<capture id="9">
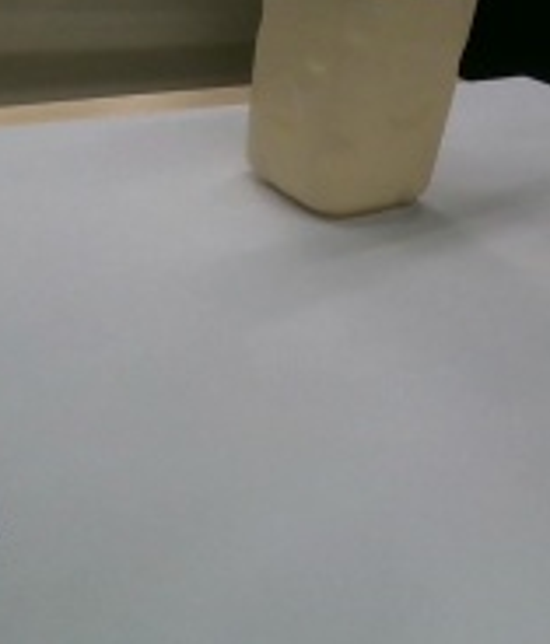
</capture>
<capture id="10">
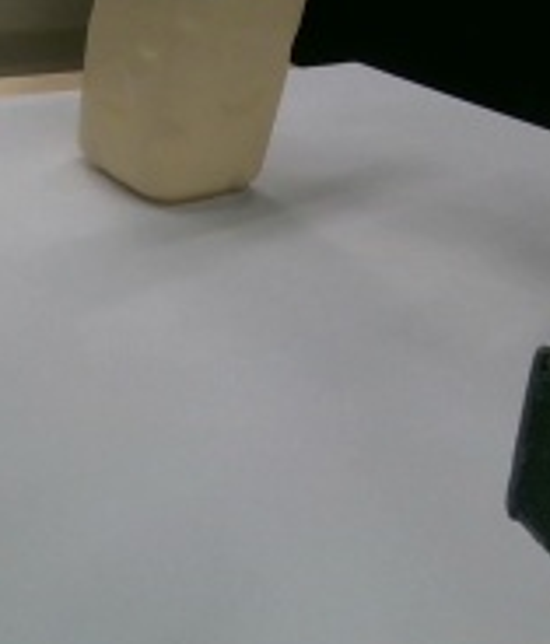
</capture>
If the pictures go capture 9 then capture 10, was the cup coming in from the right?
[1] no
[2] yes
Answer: 2
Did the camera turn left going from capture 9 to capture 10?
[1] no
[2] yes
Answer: 1
